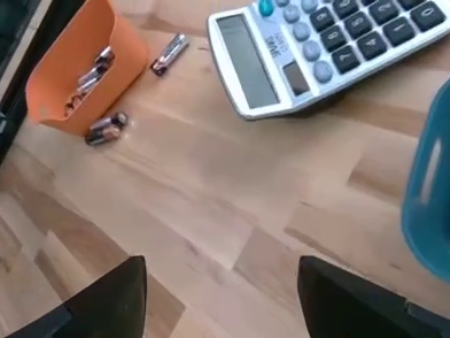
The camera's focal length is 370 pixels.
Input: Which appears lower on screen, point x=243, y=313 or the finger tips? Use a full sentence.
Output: Point x=243, y=313 is lower in the image.
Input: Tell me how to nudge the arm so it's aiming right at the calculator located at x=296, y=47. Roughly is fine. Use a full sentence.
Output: Aligning the claw with the calculator located at x=296, y=47 in the tool frame takes 3 in right and 3 in up.
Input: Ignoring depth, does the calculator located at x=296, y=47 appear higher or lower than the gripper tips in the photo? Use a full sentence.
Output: The calculator located at x=296, y=47 is higher in the photo.
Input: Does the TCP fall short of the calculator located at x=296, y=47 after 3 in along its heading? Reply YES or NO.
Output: YES
